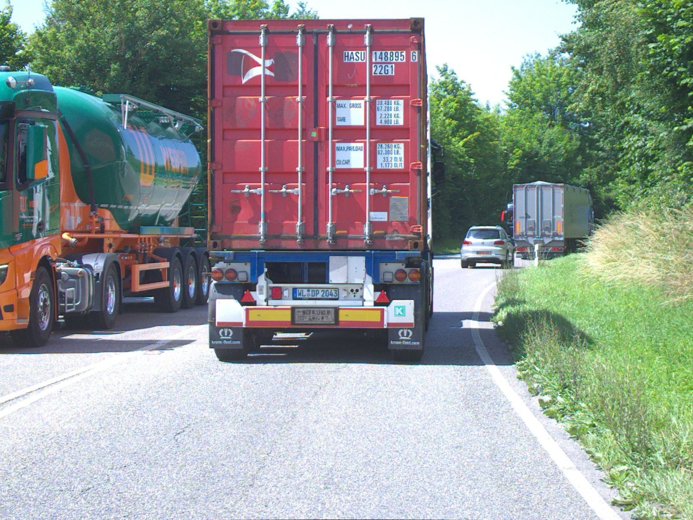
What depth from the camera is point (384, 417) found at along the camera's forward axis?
38.8 feet

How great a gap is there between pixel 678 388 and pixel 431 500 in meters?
5.40

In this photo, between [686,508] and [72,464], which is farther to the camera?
[72,464]

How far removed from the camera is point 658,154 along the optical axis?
114 feet

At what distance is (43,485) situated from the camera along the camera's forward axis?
869cm

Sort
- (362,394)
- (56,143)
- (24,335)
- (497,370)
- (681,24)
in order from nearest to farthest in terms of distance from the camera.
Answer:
(362,394) < (497,370) < (56,143) < (24,335) < (681,24)

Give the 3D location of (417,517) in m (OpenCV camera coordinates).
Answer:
(0.37, 1.35, 7.82)

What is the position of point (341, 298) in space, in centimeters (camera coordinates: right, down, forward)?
(-5, 42, 1614)

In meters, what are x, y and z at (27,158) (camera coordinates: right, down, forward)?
(-4.24, -1.33, 19.67)

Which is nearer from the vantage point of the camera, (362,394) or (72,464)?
(72,464)

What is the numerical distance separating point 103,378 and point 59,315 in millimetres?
4858

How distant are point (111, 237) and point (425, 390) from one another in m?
11.2

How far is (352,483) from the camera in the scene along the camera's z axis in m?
8.78

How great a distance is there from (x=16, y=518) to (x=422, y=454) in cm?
309

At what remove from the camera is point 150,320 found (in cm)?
2444

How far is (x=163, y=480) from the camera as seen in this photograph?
8.93 metres

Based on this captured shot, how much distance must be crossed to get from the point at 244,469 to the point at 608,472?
229 centimetres

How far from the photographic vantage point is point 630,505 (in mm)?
8118

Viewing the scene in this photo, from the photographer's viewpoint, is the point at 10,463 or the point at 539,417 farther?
the point at 539,417

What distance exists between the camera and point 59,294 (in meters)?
19.5

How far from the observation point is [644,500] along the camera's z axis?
8.12 m

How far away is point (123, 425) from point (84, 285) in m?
9.79

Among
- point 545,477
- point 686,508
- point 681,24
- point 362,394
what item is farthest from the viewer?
point 681,24
